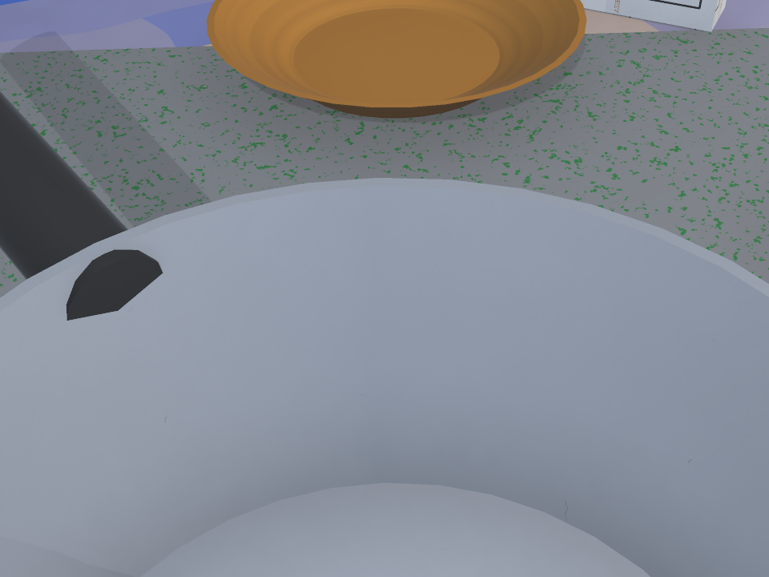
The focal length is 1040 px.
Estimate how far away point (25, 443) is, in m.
0.201
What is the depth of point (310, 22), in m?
0.472
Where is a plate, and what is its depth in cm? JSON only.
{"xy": [395, 49], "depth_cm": 45.4}
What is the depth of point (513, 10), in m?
0.465
